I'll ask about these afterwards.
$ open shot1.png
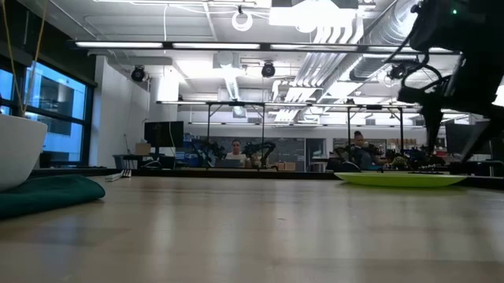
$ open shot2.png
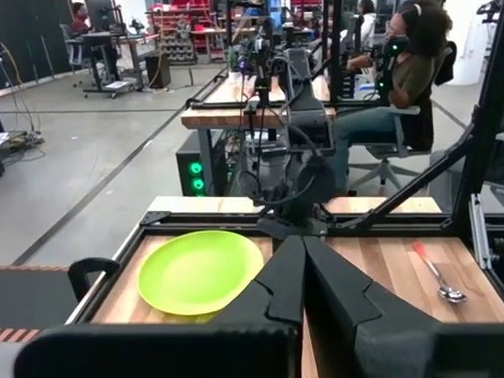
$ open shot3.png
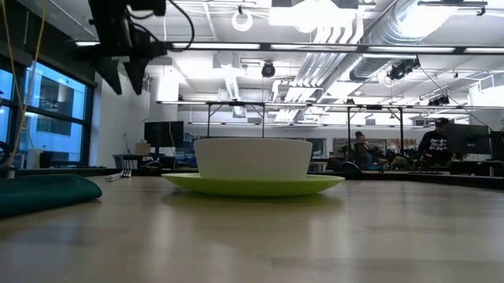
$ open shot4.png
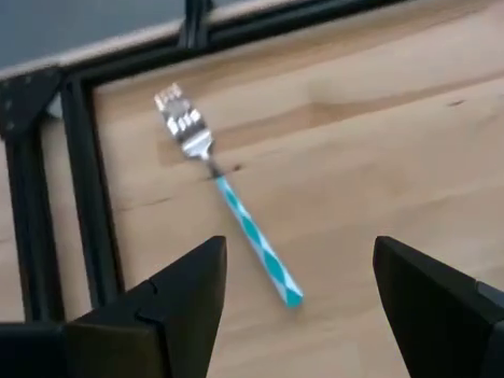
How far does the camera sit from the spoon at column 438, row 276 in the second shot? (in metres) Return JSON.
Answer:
{"result_m": 0.66}
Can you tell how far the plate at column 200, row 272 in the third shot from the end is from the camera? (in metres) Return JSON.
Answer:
{"result_m": 0.73}
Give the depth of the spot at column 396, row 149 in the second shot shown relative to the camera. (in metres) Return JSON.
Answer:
{"result_m": 2.11}
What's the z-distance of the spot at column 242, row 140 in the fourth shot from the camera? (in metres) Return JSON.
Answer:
{"result_m": 0.32}
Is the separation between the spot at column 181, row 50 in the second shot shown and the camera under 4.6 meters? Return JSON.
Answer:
{"result": false}
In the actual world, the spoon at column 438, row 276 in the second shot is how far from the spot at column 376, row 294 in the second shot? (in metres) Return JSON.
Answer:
{"result_m": 0.70}
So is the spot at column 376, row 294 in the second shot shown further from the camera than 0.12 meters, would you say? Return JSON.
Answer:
{"result": false}
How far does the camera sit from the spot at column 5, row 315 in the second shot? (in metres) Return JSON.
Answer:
{"result_m": 1.88}
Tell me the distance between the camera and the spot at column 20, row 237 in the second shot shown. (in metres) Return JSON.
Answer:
{"result_m": 2.56}
